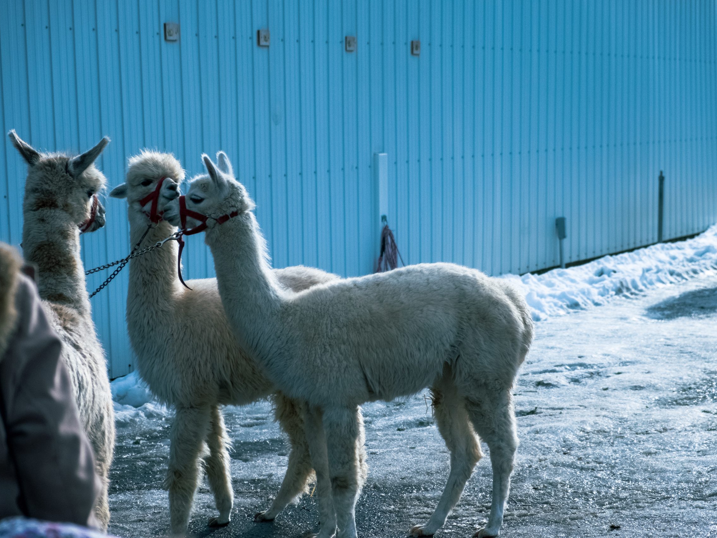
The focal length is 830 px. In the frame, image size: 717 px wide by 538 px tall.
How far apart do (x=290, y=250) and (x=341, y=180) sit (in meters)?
1.01

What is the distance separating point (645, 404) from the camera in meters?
5.97

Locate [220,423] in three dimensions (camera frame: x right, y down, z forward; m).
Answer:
(-0.71, 0.80, 4.30)

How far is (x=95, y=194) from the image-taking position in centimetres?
392

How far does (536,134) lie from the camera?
36.4 ft

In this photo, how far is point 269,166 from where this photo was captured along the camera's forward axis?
7737mm

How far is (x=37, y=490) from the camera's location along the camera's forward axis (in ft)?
4.71

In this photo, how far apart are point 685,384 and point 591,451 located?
179 cm

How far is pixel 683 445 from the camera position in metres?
5.07

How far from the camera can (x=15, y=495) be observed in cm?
146

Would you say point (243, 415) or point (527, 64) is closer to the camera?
point (243, 415)

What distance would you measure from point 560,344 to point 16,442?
681 cm

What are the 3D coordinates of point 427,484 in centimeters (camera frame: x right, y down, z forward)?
(39, 121, 464)

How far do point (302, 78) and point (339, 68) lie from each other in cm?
57

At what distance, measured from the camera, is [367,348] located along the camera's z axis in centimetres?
379

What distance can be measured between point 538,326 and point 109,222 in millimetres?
4427

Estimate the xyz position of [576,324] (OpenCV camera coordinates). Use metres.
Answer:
(2.25, 0.57, 8.58)

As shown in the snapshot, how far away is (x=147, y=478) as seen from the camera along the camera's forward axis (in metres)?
4.81

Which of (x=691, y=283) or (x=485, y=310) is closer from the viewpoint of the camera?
(x=485, y=310)

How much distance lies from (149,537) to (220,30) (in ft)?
15.3

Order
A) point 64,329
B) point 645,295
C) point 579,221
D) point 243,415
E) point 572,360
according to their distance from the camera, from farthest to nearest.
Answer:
1. point 579,221
2. point 645,295
3. point 572,360
4. point 243,415
5. point 64,329

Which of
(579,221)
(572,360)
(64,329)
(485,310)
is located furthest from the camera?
(579,221)

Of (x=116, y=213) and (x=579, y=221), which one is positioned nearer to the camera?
(x=116, y=213)
